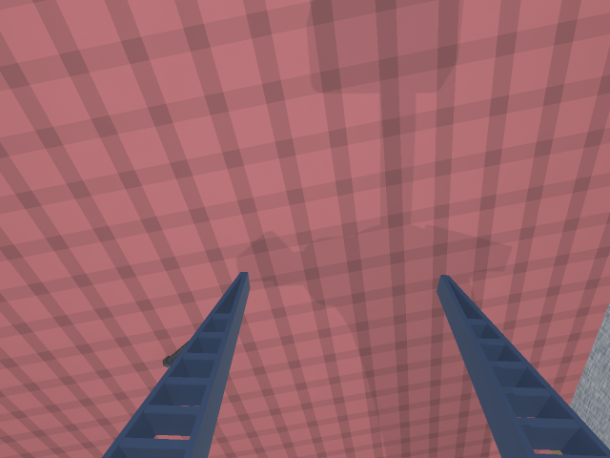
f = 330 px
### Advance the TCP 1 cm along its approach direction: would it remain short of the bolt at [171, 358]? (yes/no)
Yes.

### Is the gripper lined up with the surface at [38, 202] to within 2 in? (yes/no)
No.

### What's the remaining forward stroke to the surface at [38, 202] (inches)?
1.3 in or so.

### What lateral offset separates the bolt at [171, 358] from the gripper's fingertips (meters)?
Just about 0.108 m to the left.

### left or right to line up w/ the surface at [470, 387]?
Right.

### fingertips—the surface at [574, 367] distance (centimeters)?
roughly 25.6 cm

